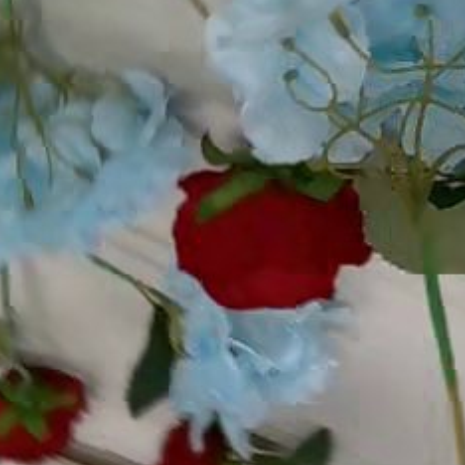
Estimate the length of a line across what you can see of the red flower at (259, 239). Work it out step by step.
Physical span ≈ 7.9 cm
Edge pixels: (175, 239), (364, 239)
Span in the image = 364 − 175 = 189 px
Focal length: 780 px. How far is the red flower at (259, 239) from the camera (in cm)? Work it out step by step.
Depth = focal length × physical span ÷ span in the image = 780 × 7.9 ÷ 189 = 32.6 cm
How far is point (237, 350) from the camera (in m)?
0.398
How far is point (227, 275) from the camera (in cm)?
32.7
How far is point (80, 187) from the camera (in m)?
0.342
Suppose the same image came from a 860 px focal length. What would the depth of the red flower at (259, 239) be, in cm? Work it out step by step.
Depth = focal length × physical span ÷ span in the image = 860 × 7.9 ÷ 189 = 35.9 cm
